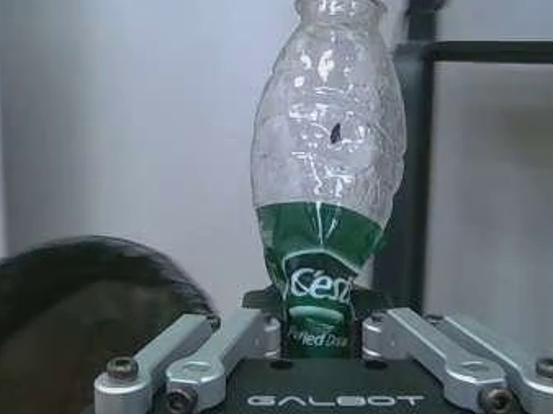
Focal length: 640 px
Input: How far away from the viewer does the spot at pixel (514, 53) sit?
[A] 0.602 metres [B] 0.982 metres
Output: [A]
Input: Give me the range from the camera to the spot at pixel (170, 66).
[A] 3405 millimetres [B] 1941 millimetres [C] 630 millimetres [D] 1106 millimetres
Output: [D]
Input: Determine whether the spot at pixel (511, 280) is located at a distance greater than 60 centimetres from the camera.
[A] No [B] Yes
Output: [B]
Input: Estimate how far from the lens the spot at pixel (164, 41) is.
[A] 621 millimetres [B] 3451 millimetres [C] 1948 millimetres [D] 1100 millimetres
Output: [D]
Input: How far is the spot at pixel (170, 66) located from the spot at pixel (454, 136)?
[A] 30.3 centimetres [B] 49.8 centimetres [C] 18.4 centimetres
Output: [B]
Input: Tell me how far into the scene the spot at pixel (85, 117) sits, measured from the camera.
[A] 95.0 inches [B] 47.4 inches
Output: [B]
